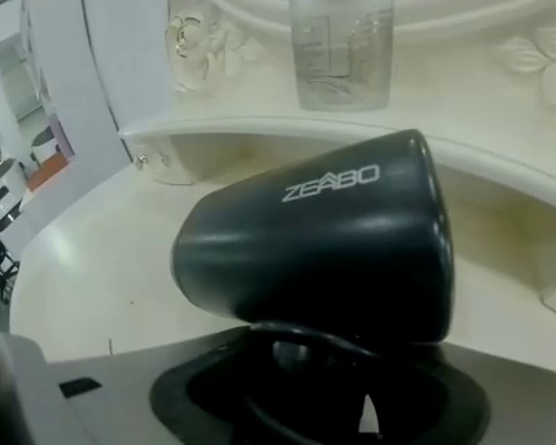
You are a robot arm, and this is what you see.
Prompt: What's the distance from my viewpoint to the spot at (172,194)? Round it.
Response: 26 cm or so.

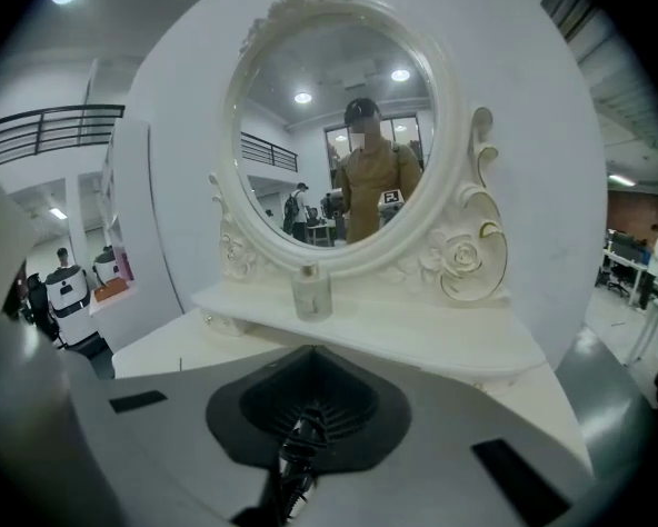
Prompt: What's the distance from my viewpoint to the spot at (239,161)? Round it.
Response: 38 cm or so.

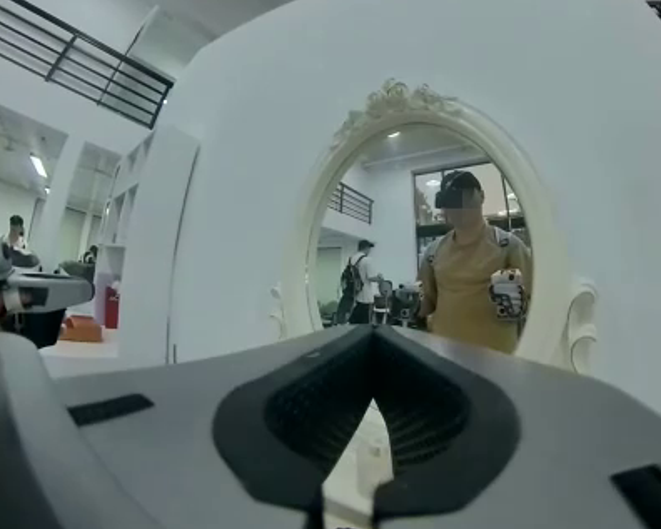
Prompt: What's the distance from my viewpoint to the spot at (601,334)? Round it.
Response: 23 cm or so.

